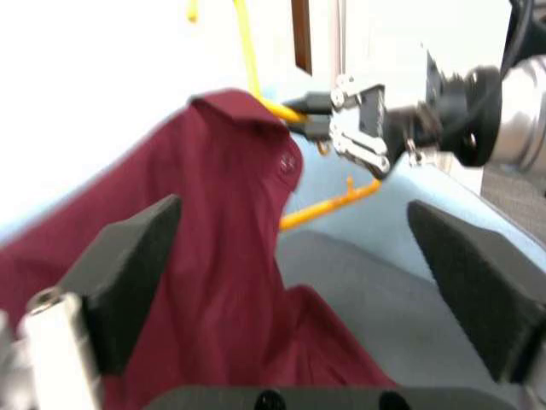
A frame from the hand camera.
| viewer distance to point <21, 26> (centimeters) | 46.5 |
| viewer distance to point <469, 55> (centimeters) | 88.6 |
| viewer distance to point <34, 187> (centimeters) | 49.4 |
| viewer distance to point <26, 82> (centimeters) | 49.0 |
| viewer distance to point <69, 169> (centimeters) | 55.2 |
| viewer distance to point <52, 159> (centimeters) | 54.1 |
